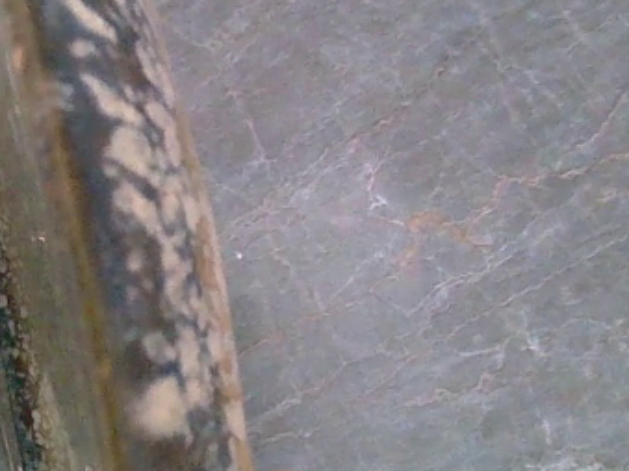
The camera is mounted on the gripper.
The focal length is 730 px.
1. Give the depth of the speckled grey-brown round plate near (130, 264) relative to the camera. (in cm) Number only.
4.2
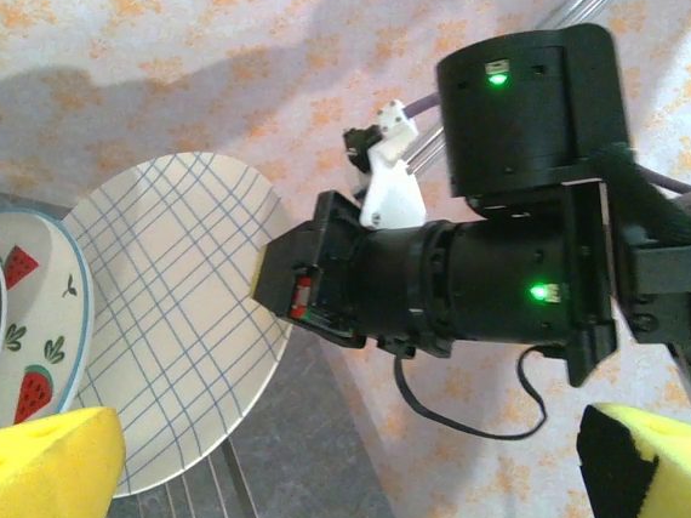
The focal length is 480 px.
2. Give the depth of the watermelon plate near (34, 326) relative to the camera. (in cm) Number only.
31.7
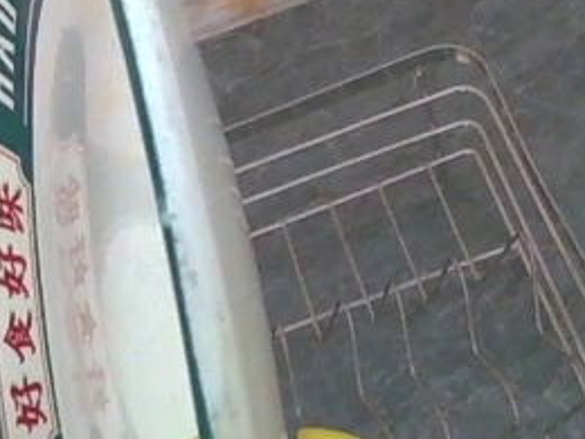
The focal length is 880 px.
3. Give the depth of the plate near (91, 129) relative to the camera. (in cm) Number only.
16.6
